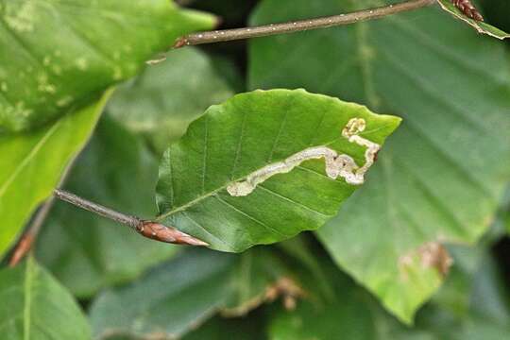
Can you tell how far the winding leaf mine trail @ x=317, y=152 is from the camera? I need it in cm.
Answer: ~30.1 cm
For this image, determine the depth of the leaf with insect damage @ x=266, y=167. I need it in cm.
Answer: ~30.7 cm
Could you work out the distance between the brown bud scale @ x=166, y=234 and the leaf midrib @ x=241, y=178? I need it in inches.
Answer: ~1.0 in
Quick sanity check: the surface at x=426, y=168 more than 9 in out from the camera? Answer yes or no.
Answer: yes
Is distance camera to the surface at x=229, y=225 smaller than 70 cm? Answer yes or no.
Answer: yes
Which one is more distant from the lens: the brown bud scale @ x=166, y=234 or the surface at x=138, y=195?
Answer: the surface at x=138, y=195
